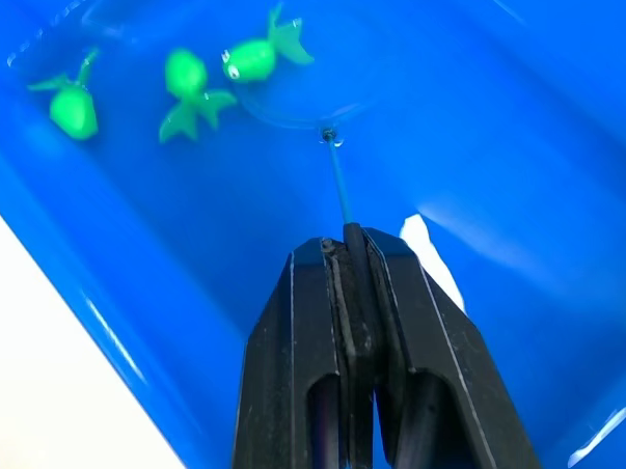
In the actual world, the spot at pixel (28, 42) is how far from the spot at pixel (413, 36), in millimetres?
170

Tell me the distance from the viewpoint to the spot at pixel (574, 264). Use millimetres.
156

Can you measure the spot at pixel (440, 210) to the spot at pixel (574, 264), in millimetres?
55

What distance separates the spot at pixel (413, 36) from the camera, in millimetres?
177

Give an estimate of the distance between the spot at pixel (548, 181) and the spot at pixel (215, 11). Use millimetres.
162

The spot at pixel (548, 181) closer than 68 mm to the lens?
nope

